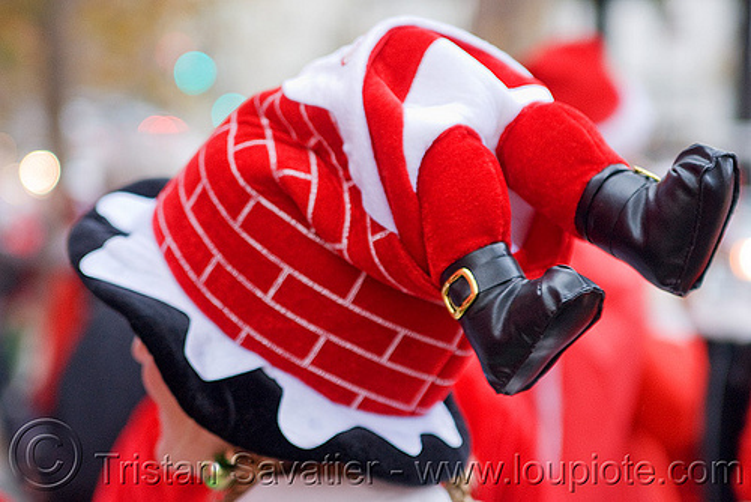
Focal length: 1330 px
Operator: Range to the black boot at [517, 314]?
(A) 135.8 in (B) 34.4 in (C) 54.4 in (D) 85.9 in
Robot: B
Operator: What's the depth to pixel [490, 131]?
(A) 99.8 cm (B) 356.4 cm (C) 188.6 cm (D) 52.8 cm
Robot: A
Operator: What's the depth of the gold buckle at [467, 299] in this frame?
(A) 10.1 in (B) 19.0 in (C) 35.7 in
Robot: C
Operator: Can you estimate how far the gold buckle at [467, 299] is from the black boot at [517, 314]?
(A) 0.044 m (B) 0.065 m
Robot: A
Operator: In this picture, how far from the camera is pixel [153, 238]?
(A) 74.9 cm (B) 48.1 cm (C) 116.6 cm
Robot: C
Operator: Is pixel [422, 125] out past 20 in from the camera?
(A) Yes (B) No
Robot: A
